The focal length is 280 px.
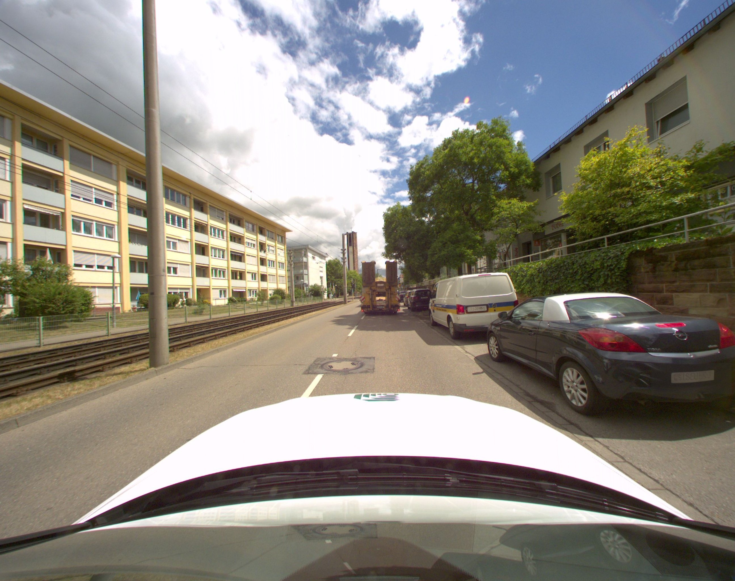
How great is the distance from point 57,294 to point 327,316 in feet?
45.2

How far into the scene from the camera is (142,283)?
25401 millimetres

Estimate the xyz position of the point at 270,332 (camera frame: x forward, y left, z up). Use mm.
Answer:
(10826, 4002, -1690)

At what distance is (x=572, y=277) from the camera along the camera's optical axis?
21.6 ft

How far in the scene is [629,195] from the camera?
19.3 feet

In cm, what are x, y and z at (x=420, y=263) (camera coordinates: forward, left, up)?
(1391, -242, 127)

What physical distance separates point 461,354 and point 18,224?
27.7 metres

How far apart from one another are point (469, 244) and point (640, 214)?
21.2 ft

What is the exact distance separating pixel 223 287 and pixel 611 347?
133ft

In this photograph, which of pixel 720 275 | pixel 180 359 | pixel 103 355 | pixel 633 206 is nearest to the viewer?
pixel 720 275

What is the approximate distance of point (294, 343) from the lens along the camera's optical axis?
8478mm

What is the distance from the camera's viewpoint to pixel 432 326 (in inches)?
463

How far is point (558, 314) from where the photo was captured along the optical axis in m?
3.84

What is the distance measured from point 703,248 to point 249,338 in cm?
1050

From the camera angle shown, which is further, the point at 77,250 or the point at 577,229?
the point at 77,250

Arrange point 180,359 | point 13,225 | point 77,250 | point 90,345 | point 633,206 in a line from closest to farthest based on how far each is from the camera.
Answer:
point 633,206 → point 180,359 → point 90,345 → point 13,225 → point 77,250

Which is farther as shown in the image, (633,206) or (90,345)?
(90,345)

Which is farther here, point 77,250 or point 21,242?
point 77,250

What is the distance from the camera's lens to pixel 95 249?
22.0m

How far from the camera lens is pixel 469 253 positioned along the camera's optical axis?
1171 cm

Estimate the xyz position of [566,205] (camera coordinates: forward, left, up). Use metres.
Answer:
(6.61, -4.67, 1.98)

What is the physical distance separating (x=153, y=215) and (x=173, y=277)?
27.9 metres

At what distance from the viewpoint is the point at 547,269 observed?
7572 mm
